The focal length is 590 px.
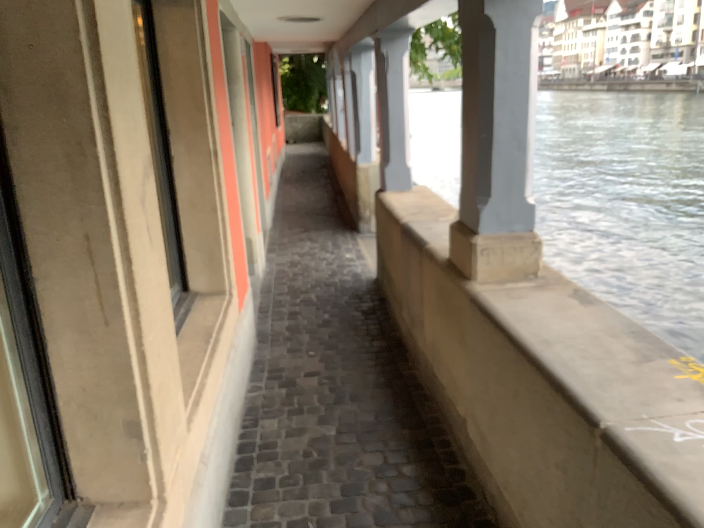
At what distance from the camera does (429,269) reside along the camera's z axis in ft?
9.47

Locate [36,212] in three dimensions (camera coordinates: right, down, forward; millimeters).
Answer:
(-668, -113, 1272)

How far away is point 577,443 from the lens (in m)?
1.44

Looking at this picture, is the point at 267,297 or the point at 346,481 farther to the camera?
the point at 267,297

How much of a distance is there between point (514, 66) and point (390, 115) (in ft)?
7.35

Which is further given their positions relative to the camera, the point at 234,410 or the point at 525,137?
the point at 234,410

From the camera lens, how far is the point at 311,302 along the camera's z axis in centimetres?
442

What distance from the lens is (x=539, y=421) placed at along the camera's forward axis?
1659 mm

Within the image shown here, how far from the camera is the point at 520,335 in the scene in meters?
1.86

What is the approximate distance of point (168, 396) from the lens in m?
1.53

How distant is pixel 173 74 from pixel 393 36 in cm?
205

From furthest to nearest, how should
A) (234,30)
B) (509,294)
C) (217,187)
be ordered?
1. (234,30)
2. (217,187)
3. (509,294)

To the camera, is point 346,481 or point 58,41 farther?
point 346,481

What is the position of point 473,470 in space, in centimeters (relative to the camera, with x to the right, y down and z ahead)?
(50, 81, 233)

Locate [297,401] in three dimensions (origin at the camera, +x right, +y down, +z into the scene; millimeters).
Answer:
(-245, 685, 2949)

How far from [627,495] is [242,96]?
399cm

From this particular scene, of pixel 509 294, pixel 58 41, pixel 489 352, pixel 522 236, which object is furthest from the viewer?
pixel 522 236

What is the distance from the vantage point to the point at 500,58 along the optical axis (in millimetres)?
2184

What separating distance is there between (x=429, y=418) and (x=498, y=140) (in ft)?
4.37

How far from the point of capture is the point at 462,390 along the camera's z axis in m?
2.41

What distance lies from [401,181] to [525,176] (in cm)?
218

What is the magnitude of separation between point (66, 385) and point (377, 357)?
223 cm

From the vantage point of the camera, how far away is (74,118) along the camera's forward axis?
48.1 inches
